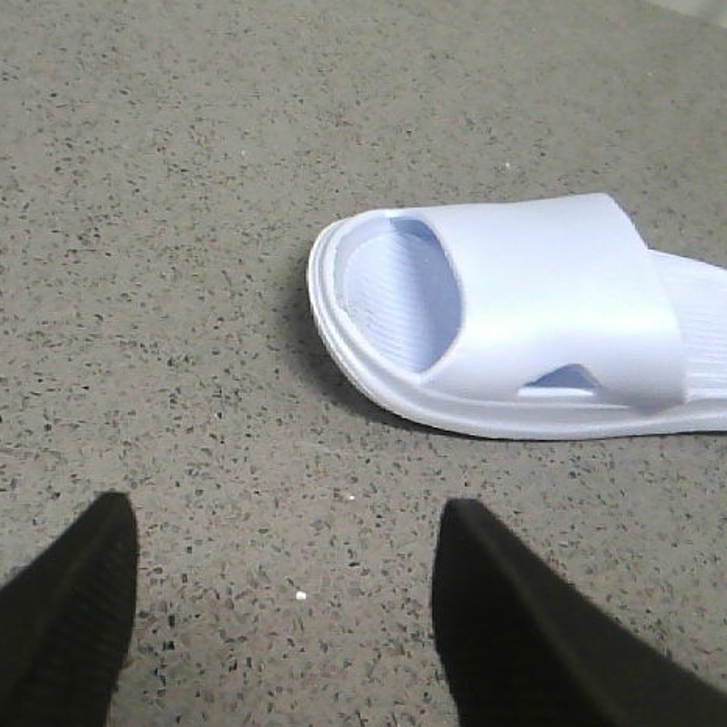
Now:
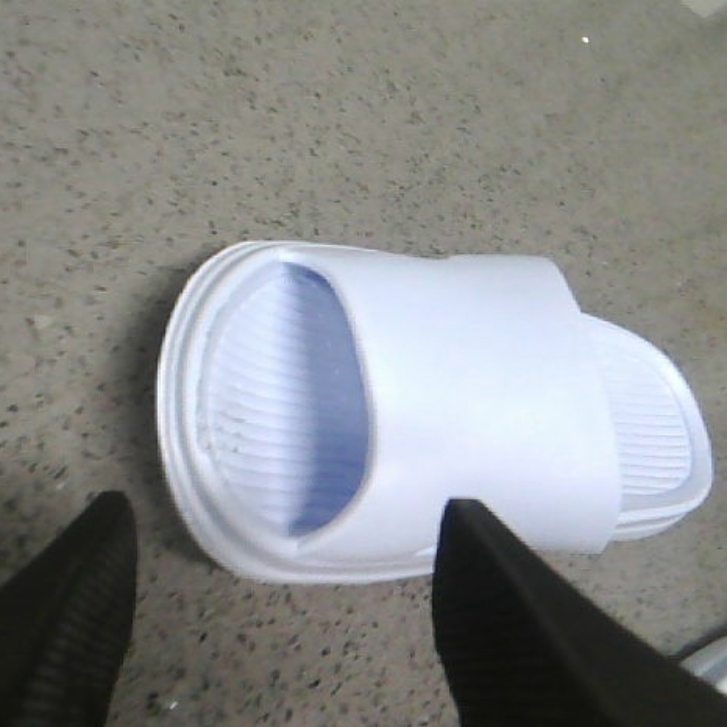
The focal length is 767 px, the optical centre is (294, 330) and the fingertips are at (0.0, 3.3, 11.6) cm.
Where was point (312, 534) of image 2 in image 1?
[430, 368]
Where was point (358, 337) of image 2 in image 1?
[448, 252]
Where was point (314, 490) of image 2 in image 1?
[431, 347]
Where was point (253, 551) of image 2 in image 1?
[390, 380]
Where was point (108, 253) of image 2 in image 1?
[268, 234]
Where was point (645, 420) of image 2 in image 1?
out of view
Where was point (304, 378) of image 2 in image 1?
[417, 290]
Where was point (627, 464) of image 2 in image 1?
out of view
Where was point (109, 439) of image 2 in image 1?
[284, 339]
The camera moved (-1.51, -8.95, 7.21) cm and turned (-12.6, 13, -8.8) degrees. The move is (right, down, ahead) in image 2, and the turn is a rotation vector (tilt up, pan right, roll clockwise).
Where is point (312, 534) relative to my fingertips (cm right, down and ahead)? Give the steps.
Same point in image 1: (430, 368)
Lens distortion: small
Corrected for the turn = (430, 368) rotated by (12.6, -13, 8.8) degrees = (261, 206)
Disparity in y = 206 - 534 = -328 px
Pixels from centre = 206 - 330 = -124 px
Depth = (focal length * move down - pixels from centre * move ahead) / disparity = (767 * (-8.95) - (-124) * 7.21) / (-328) = (-6864.65 - (-894.04)) / (-328) = -5970.61 / (-328) = 18.2 cm
Right of the camera = (x - centre x) * depth / focal length = (312 - 294) * 18.2 / 767 = 0.4 cm
Down from the camera = (y - centre y) * depth / focal length = (534 - 330) * 18.2 / 767 = 4.8 cm
Offset = (right, down, depth) - fingertips = (0.4, 4.8, 18.2) - (0.0, 3.3, 11.6) = (0.4, 1.5, 6.6) cm
Is that point where the fingertips would close? no
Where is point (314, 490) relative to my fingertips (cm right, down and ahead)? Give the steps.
Same point in image 1: (431, 347)
Lens distortion: small
Corrected for the turn = (431, 347) rotated by (12.6, -13, 8.8) degrees = (265, 185)
Disparity in y = 185 - 490 = -305 px
Pixels from centre = 185 - 330 = -145 px
Depth = (focal length * move down - pixels from centre * move ahead) / disparity = (767 * (-8.95) - (-145) * 7.21) / (-305) = (-6864.65 - (-1045.45)) / (-305) = -5819.2 / (-305) = 19.1 cm
Right of the camera = (x - centre x) * depth / focal length = (314 - 294) * 19.1 / 767 = 0.5 cm
Down from the camera = (y - centre y) * depth / focal length = (490 - 330) * 19.1 / 767 = 4.0 cm
Offset = (right, down, depth) - fingertips = (0.5, 4.0, 19.1) - (0.0, 3.3, 11.6) = (0.5, 0.7, 7.5) cm
Is that point where the fingertips would close? no
